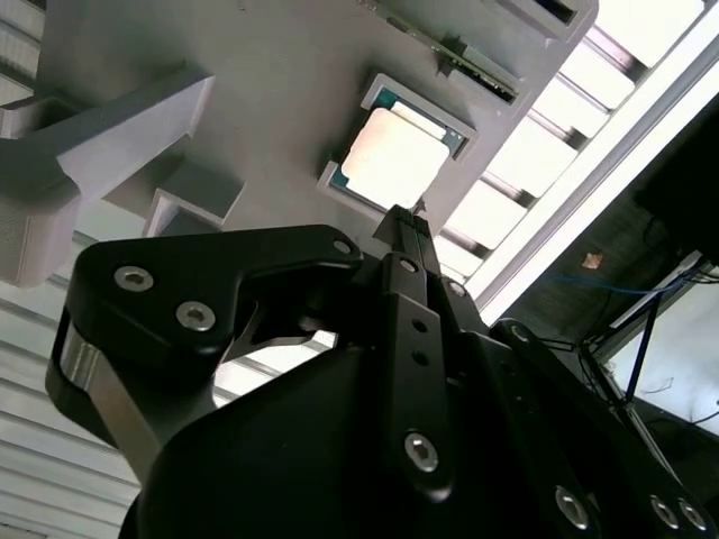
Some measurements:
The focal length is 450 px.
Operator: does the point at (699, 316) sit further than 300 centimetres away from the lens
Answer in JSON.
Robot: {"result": false}
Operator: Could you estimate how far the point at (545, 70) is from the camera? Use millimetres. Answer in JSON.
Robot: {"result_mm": 207}
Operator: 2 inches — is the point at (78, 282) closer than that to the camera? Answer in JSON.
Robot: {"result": false}
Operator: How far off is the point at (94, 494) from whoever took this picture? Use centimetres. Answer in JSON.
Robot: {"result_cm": 41.4}
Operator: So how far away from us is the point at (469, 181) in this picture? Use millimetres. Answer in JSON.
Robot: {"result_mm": 238}
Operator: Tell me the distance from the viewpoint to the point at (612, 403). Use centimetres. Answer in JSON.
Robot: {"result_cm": 105.5}
